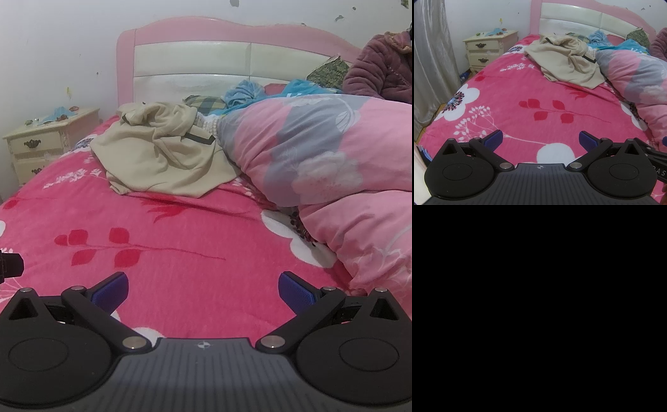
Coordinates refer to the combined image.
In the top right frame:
the point at (585, 62) z-depth = 551 mm
measured depth of the point at (559, 58) = 584 mm
the beige garment at (565, 63) z-depth = 573 mm
